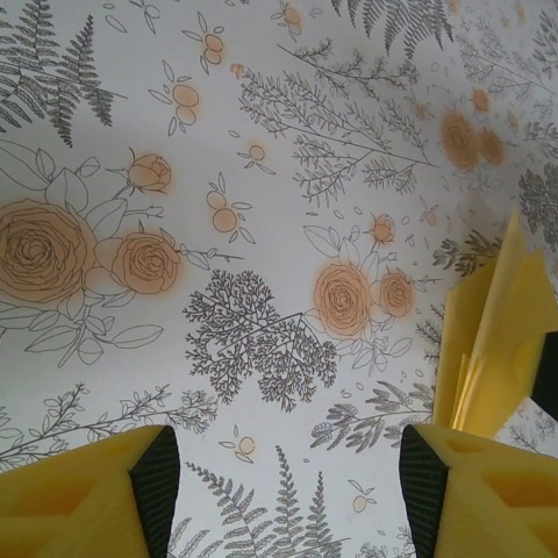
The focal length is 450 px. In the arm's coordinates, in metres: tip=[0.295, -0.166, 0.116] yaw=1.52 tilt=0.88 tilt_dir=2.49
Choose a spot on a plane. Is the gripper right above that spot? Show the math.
Plane: pixel (498, 350)
Going straight down, the gripper lands at: (140, 420)
Error right in the picture ≈ 0.197 m
Error up in the picture ≈ 0.032 m
Picture right, in the arm's axes = (cos(yaw), sin(yaw)) = (cos(1.52), sin(1.52)) = (0.051, 0.999)
Picture up, in the arm's axes = (-sin(yaw), cos(yaw)) = (-0.999, 0.051)
Move = error right × picture right + error up × picture up = 0.197 × (0.051, 0.999) + 0.032 × (-0.999, 0.051) = (-0.022, 0.198) m
New position = tip + move = (0.295, -0.166) + (-0.022, 0.198) = (0.273, 0.032) m
Length of the move = √((-0.022)² + 0.198²) = 0.199 m
Lined up (within 0.02 m)? 0.199 ≥ 0.02, so no
